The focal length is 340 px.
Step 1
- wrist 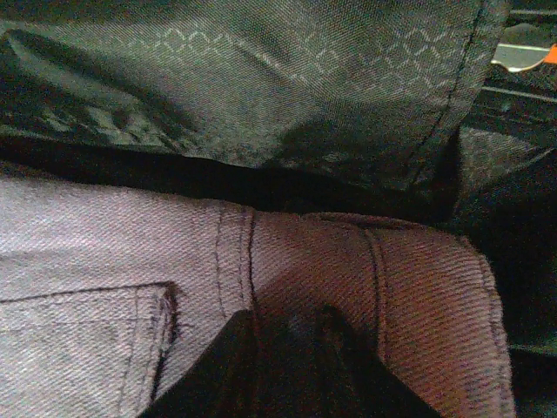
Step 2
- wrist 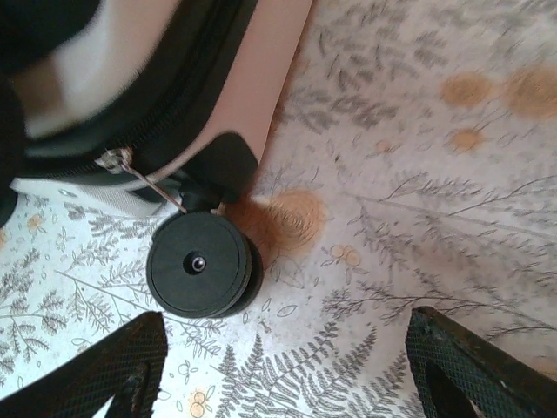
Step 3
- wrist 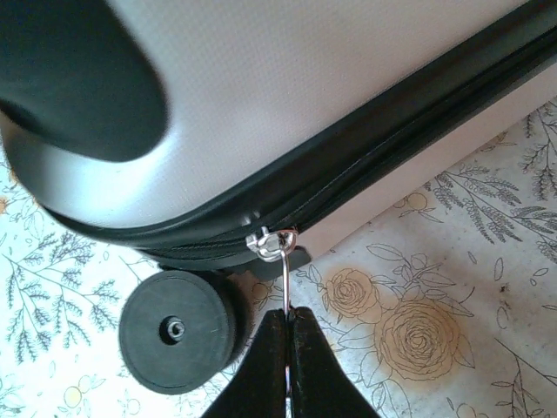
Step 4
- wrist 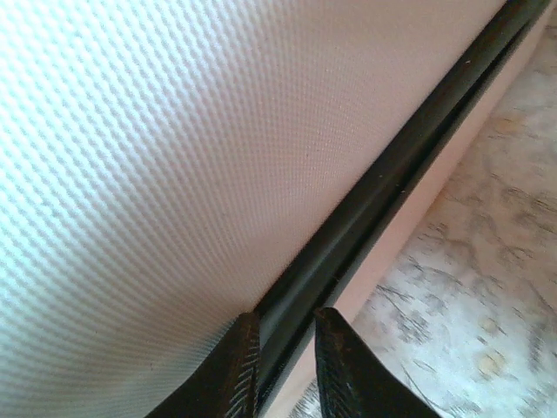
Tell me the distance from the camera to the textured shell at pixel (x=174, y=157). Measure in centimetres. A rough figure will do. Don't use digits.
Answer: six centimetres
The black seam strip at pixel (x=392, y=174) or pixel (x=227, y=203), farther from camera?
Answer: the black seam strip at pixel (x=392, y=174)
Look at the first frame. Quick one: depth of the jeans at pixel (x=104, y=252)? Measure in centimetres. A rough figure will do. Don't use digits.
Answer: ten centimetres
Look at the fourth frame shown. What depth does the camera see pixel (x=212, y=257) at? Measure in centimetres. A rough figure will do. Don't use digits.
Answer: eight centimetres
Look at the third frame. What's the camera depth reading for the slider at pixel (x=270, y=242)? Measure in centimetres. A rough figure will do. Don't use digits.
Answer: ten centimetres
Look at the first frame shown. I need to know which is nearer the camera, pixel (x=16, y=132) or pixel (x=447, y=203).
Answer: pixel (x=447, y=203)
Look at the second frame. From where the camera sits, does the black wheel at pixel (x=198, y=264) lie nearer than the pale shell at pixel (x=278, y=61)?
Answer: yes
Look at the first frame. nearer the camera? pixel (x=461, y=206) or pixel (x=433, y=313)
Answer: pixel (x=433, y=313)
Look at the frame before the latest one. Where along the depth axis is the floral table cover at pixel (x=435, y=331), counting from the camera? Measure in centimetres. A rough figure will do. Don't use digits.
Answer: seventeen centimetres
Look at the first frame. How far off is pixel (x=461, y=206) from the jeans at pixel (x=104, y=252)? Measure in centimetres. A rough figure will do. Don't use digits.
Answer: eleven centimetres
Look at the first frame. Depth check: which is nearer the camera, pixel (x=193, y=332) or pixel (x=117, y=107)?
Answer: pixel (x=193, y=332)
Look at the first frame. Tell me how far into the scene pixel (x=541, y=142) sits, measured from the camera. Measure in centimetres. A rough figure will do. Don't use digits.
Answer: nine centimetres
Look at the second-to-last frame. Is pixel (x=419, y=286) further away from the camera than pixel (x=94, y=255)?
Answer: no
